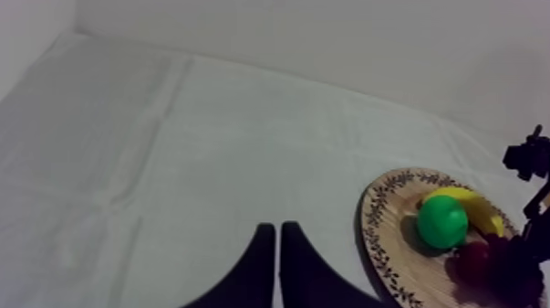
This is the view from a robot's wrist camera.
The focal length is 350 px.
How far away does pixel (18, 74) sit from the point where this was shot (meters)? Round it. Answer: Looks like 0.45 m.
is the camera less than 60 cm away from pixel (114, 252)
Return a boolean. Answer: True
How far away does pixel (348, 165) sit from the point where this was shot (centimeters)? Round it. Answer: 50 cm.
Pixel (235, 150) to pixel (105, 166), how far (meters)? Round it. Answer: Close to 0.17 m.
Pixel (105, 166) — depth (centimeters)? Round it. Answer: Pixel (105, 166) sits about 37 cm away.
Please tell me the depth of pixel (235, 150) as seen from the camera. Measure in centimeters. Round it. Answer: Roughly 46 cm.
